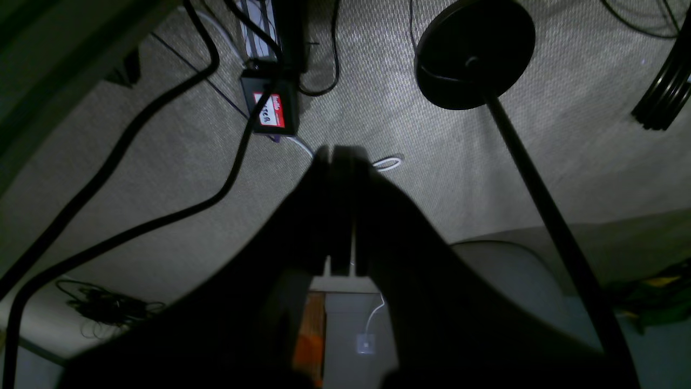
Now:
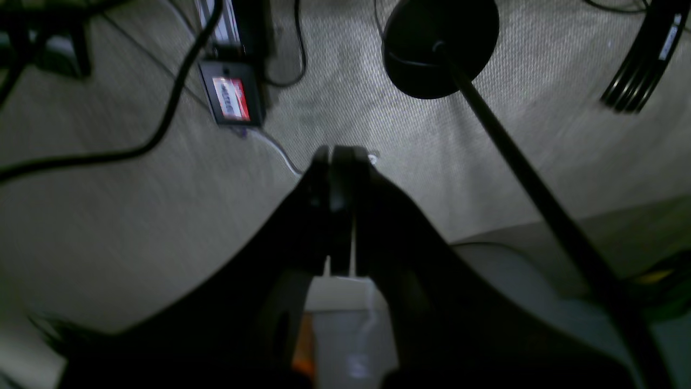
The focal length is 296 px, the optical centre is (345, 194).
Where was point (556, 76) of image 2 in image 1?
[589, 91]
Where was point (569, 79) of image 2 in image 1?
[602, 93]
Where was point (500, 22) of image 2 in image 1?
[536, 38]
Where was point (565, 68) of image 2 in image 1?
[598, 83]
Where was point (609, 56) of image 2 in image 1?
[645, 73]
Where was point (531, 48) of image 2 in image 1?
[565, 64]
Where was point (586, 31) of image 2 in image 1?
[622, 48]
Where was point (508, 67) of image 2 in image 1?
[540, 82]
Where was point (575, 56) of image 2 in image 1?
[610, 73]
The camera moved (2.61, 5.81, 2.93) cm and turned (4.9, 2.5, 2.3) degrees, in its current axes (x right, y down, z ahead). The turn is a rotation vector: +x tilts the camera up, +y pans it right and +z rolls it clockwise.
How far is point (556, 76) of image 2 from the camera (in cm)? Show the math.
In image 1: (589, 91)
Lens distortion: small
Corrected for the turn = (589, 91) rotated by (-4.9, -2.5, -2.3) degrees = (559, 113)
Parallax in y = 113 - 76 = 37 px
Pixels from centre = 113 - 194 = -81 px
Depth = (focal length · move down - pixels from centre · move ahead) / parallax = (296 · 5.81 - (-81) · 2.93) / 37 = (1719.76 - (-237.33)) / 37 = 1957.09 / 37 = 52.9 cm
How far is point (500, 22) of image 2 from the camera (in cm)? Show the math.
In image 1: (536, 38)
Lens distortion: small
Corrected for the turn = (536, 38) rotated by (-4.9, -2.5, -2.3) degrees = (506, 66)
Parallax in y = 66 - 22 = 44 px
Pixels from centre = 66 - 194 = -128 px
Depth = (focal length · move down - pixels from centre · move ahead) / parallax = (296 · 5.81 - (-128) · 2.93) / 44 = (1719.76 - (-375.04)) / 44 = 2094.8 / 44 = 47.6 cm
